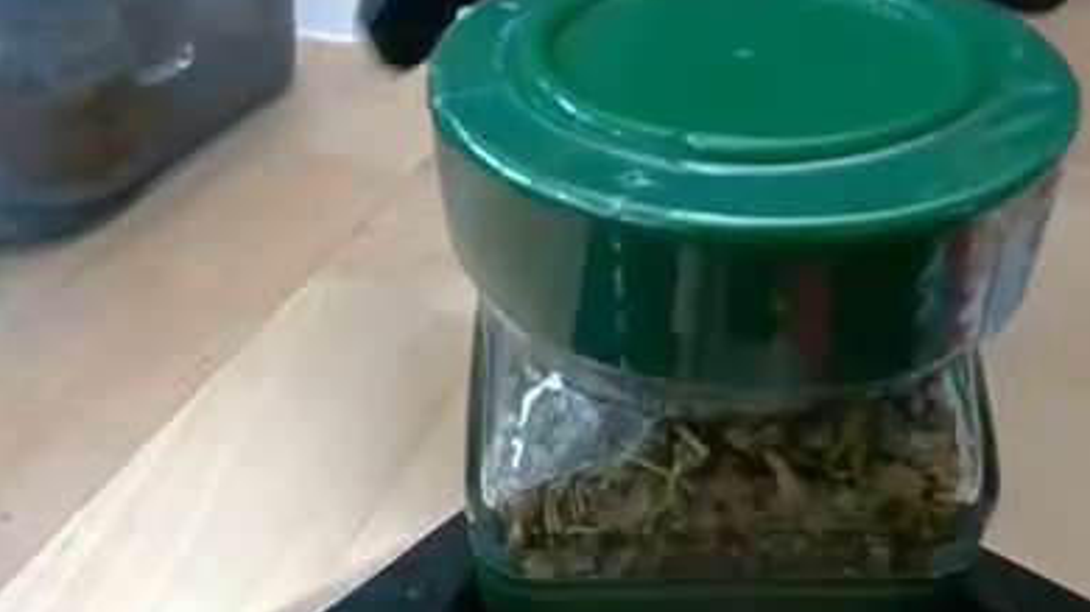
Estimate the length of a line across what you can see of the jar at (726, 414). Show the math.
Actual size ~ 4.3 cm
Edge pixels: (470, 414), (987, 414)
Size in the image = 987 - 470 = 517 px
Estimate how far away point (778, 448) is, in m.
0.069
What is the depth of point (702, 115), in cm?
5.9
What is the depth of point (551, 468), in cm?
7.1
